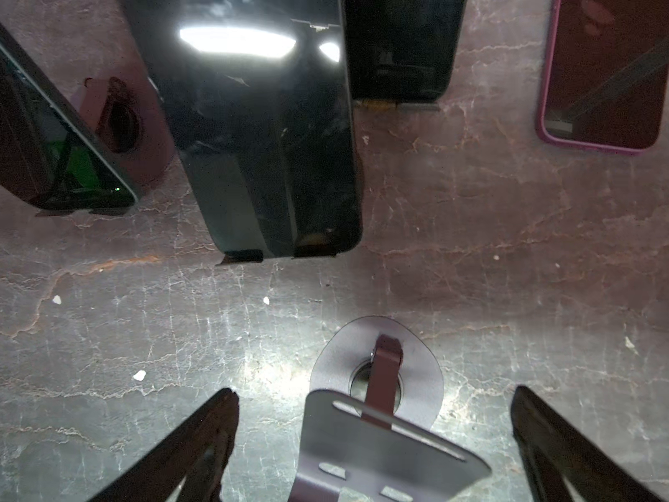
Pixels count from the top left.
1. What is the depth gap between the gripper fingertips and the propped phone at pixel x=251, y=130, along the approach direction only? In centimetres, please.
5.3
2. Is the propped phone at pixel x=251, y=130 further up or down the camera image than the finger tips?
up
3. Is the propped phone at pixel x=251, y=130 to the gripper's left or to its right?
left
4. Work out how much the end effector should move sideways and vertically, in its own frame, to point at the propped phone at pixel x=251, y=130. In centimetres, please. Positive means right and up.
(-4.3, 7.5)
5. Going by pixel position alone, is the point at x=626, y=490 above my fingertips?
no
